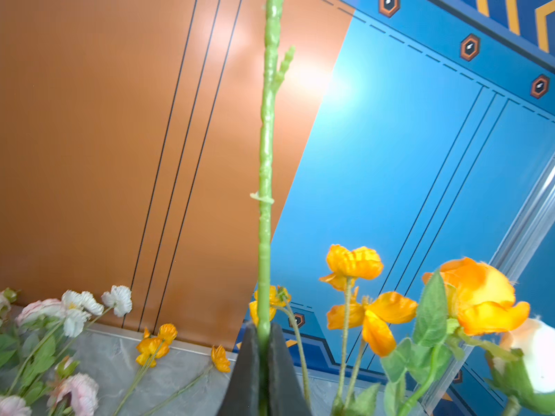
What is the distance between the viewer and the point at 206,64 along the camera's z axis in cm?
42.3

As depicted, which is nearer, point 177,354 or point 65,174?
point 65,174

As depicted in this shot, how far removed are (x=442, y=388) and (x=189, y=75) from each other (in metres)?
0.992

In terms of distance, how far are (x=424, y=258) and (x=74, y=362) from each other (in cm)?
77.3

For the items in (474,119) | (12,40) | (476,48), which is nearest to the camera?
(12,40)

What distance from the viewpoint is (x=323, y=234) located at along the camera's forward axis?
1.843 ft

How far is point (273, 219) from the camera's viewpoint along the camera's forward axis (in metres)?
0.531

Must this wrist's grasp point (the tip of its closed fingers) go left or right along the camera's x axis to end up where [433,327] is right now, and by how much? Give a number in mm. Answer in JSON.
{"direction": "right", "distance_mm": 134}

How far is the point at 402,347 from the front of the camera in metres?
0.188

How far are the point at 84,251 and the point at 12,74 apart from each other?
1.082 feet

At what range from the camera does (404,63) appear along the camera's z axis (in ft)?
1.587

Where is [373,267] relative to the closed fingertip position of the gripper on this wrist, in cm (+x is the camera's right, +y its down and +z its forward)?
(8.0, -0.7, 8.9)

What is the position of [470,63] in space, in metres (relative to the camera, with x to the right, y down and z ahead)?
(0.401, -0.281, 0.506)

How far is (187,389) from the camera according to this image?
0.464m

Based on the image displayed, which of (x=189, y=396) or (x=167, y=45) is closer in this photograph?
(x=167, y=45)

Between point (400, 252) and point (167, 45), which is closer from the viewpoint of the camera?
point (167, 45)

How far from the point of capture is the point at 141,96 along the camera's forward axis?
420 millimetres

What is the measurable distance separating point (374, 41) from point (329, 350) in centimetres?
70.5

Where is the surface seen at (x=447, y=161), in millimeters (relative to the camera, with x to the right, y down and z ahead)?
(392, -101, 561)

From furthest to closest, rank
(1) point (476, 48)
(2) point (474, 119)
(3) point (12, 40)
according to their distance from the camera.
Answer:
(2) point (474, 119) > (1) point (476, 48) > (3) point (12, 40)

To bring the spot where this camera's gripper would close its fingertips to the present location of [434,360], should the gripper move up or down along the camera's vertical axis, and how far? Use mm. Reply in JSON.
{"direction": "down", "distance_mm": 68}

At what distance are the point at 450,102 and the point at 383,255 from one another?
0.350 meters

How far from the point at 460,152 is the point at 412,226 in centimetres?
18.8

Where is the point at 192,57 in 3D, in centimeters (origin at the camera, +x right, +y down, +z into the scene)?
(-15.8, -26.0, 41.6)

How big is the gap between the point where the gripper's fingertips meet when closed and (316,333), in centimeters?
61.6

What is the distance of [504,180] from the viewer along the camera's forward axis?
0.597 metres

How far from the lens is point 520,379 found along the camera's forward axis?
0.607ft
